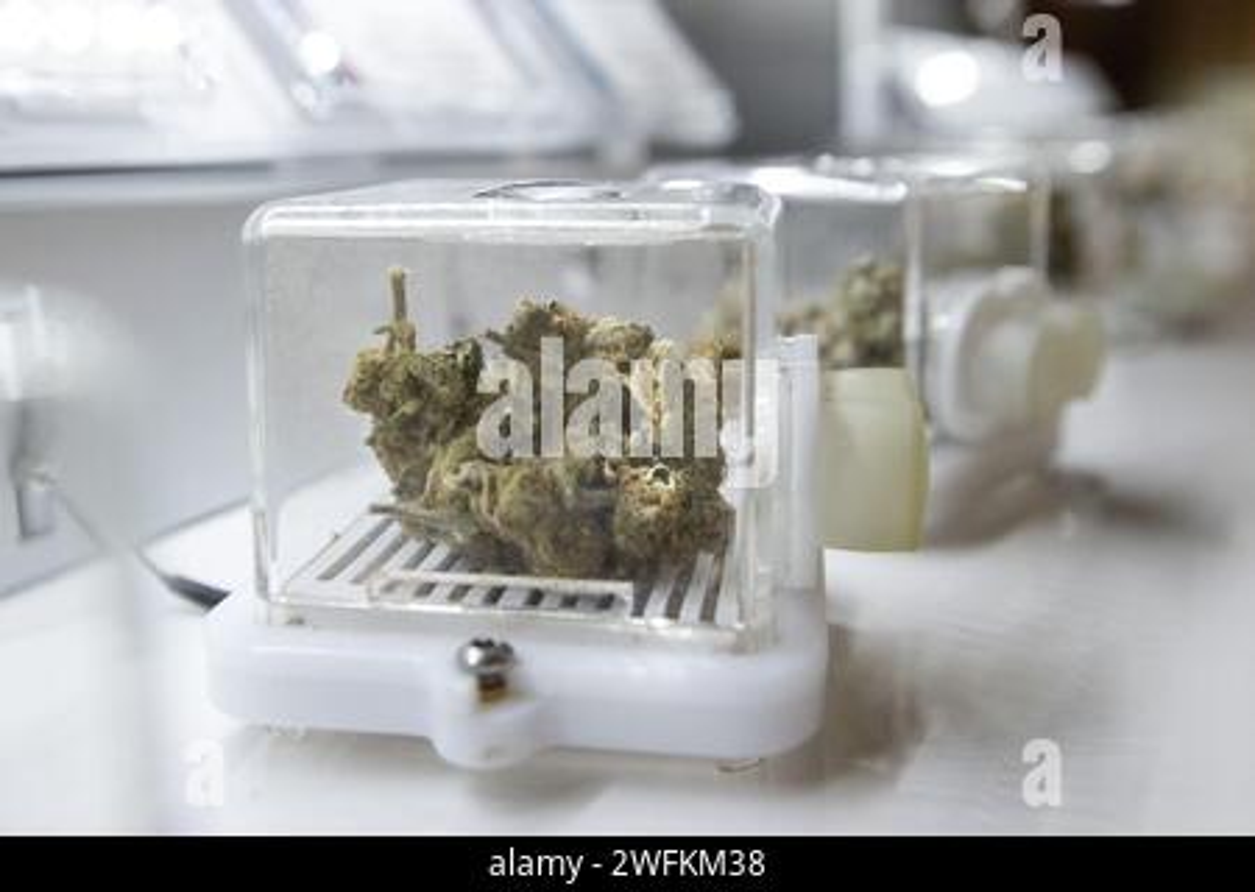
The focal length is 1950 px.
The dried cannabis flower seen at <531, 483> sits 24.8cm from the camera.
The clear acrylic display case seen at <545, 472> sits 25.0cm from the camera.
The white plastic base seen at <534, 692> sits 23.5cm from the camera.
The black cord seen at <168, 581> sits 30.0cm from the camera.
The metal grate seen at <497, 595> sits 25.2cm from the camera.
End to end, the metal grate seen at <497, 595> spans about 5.6cm.
